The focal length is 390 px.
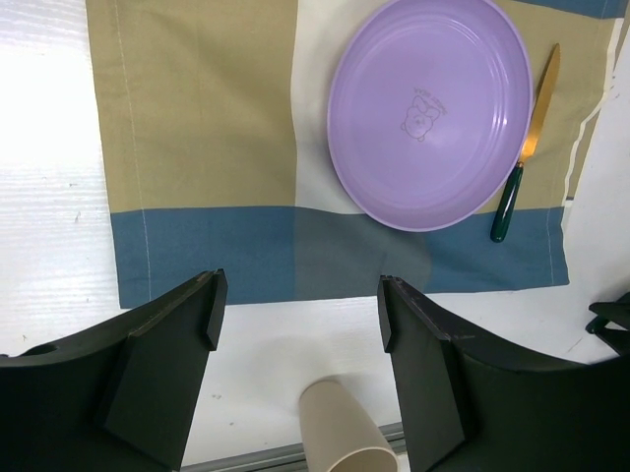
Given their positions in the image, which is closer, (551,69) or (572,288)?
(551,69)

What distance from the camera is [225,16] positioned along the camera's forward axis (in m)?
0.28

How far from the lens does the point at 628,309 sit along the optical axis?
0.47 m

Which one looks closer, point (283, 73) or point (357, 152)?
point (283, 73)

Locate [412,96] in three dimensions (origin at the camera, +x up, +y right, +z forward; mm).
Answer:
(125, 85, 336)

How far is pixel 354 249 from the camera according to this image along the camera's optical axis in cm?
36.5

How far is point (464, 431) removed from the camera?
0.07m

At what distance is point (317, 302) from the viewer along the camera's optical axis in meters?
0.38

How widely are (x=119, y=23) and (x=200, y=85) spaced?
0.206 ft

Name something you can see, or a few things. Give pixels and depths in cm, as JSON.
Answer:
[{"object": "cup", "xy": [340, 434], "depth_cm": 33.8}, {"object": "plate", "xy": [428, 108], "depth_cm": 34.4}, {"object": "mat", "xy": [196, 129], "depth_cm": 29.4}]

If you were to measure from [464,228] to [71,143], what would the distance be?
35.5 centimetres

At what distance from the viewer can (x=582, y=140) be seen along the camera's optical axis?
0.41m

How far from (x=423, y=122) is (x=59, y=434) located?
345 mm

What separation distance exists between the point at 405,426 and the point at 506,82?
1.110ft

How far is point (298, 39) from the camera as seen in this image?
294 millimetres

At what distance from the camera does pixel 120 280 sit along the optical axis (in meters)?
0.31

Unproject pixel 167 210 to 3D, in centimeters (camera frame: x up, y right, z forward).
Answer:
(2.3, -11.7, 30.6)

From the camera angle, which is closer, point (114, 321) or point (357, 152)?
point (114, 321)
